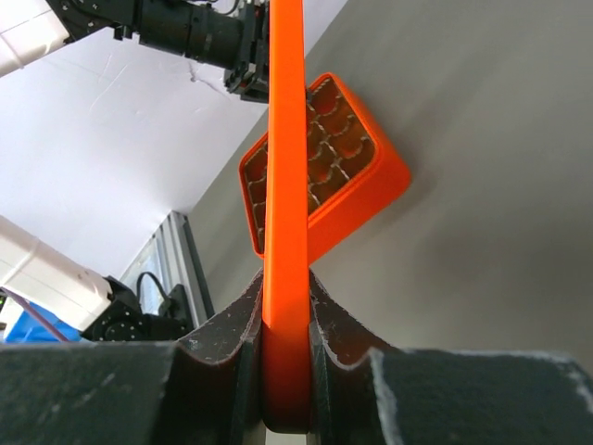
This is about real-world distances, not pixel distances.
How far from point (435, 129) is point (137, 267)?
665 mm

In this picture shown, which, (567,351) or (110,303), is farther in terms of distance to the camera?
(110,303)

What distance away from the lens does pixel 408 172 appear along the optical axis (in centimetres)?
35.9

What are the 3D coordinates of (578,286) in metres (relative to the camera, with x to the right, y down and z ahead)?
(0.191, 0.042, 0.243)

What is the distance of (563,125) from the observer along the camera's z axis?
0.941ft

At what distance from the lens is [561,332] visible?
0.788ft

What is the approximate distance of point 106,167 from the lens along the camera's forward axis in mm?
676

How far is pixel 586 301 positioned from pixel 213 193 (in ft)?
1.857

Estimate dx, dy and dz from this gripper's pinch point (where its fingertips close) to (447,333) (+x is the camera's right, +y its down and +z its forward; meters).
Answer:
(0.126, 0.067, 0.143)

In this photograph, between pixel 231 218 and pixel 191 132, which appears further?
pixel 191 132

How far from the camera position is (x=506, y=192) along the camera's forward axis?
30.0cm

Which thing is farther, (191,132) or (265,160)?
(191,132)

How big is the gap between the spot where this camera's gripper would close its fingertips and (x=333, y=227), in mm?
229

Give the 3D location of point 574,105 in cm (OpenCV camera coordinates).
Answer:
(22.2, -9.6, 28.6)

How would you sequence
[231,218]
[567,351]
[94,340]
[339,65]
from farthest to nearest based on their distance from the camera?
1. [231,218]
2. [339,65]
3. [94,340]
4. [567,351]

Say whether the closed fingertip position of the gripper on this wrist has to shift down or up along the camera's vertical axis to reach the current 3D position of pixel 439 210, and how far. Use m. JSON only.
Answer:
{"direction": "up", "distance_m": 0.034}

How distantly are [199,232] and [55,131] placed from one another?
0.295 metres

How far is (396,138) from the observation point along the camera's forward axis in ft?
1.334

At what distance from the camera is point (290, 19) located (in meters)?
0.128

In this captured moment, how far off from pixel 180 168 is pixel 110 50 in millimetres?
236

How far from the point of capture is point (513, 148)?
1.013ft

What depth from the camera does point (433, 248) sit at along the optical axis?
12.90 inches

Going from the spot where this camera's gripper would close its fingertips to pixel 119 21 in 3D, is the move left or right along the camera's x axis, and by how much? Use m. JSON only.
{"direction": "left", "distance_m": 0.168}

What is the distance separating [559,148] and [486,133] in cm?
6.2

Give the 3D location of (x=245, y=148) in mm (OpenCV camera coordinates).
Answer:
(-91, -136, 646)

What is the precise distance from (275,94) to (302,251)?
2.10 inches

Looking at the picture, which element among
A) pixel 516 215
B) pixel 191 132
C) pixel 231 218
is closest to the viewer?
pixel 516 215
